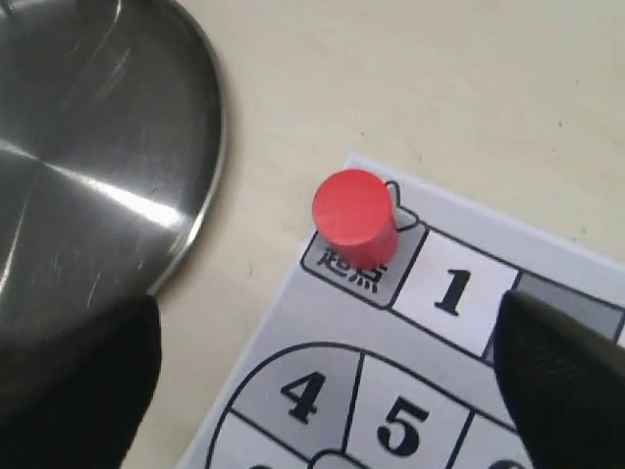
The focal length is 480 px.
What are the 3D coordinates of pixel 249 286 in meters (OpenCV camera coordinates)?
(-0.034, 0.028, 0.261)

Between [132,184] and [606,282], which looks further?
[132,184]

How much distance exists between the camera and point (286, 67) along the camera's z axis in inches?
11.51

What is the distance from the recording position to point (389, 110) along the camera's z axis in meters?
0.270

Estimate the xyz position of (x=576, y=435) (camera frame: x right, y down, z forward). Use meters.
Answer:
(0.032, 0.024, 0.060)

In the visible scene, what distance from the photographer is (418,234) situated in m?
0.249

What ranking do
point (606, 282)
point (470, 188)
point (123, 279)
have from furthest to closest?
point (123, 279)
point (470, 188)
point (606, 282)

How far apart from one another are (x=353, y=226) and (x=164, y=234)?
0.126 meters

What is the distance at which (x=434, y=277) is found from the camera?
24.2 centimetres

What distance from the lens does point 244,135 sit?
286mm

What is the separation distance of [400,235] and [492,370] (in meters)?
0.172

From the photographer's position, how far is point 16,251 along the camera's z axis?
0.963 ft

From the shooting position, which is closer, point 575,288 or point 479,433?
point 479,433

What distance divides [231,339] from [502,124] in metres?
0.205

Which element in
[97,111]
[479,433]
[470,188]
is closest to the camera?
[479,433]

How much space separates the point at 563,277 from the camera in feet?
0.753

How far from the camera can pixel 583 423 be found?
6.3 centimetres

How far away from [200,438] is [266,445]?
16.2 cm

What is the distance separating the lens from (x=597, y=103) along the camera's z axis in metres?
0.247

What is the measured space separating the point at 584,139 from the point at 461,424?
20.6 centimetres

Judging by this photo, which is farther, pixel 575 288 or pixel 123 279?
pixel 123 279

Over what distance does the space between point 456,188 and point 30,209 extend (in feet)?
0.830

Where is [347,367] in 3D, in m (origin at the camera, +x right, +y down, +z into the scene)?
(0.017, 0.065, 0.239)
